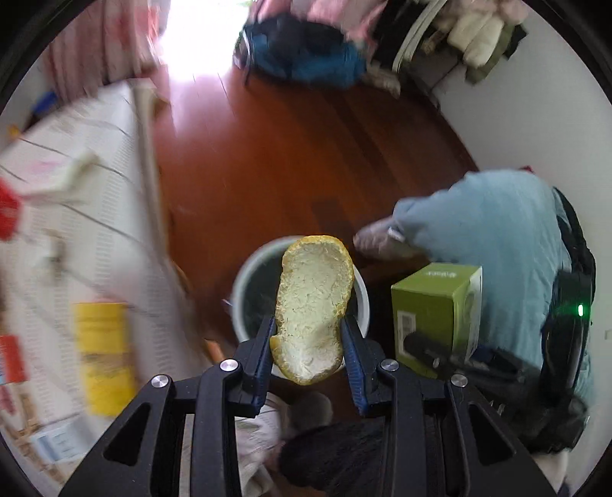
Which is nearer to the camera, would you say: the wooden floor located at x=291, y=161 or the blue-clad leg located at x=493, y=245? blue-clad leg
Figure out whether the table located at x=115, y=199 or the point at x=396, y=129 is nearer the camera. table located at x=115, y=199
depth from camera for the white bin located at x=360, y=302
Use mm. 443
